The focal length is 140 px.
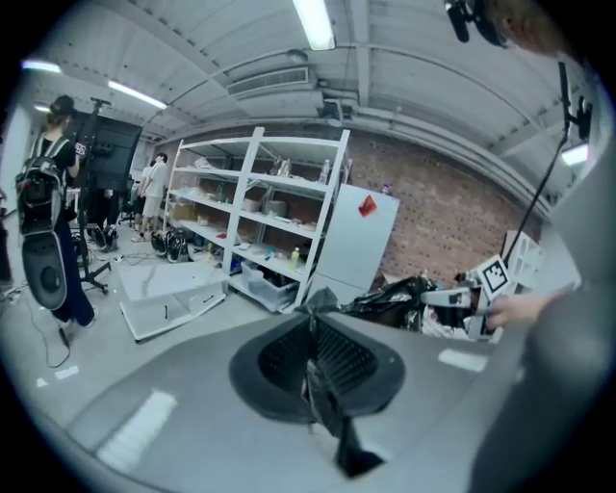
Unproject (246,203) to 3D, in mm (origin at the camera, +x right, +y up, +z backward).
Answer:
(-814, 499, -1804)

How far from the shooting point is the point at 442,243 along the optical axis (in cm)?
153.3

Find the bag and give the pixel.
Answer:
[395, 298]

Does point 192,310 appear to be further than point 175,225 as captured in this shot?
No

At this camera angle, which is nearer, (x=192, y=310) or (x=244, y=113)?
(x=192, y=310)

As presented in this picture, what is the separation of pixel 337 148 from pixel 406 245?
1.437 m

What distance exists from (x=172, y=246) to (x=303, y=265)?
1.957m

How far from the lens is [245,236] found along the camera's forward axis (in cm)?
226.9

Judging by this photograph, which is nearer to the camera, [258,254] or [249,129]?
[258,254]

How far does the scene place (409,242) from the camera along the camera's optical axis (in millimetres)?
1666

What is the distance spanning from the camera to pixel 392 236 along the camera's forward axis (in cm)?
172.5

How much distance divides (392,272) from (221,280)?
2065mm

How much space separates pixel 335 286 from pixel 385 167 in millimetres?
1637

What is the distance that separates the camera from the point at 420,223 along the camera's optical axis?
5.275 feet

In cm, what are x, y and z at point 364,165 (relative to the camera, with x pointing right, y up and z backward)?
(74.3, 101.9, -174.3)

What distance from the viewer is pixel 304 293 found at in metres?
1.476

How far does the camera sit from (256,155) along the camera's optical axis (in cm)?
203.4

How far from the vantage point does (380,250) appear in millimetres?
1193
